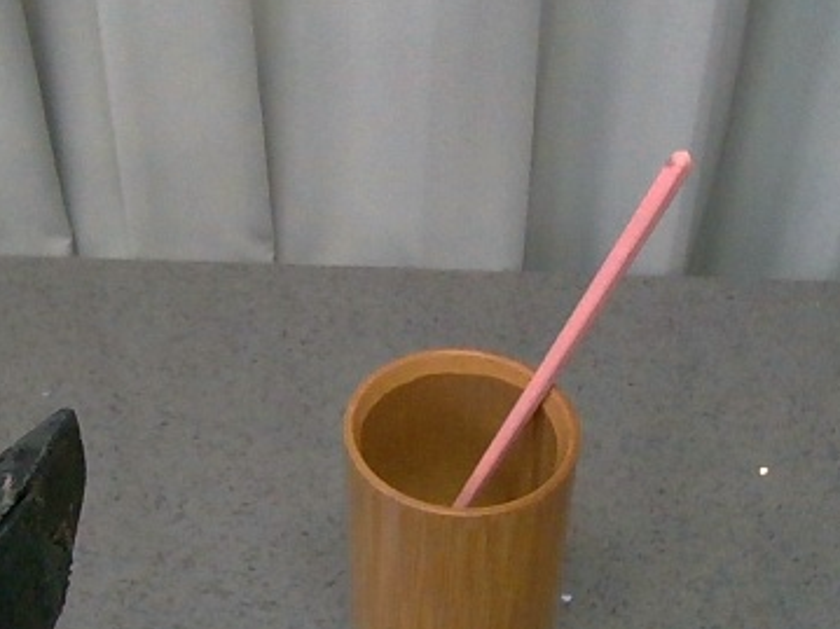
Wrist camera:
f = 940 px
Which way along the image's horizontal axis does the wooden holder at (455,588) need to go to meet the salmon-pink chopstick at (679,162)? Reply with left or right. right
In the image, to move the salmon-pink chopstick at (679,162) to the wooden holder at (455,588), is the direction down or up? down
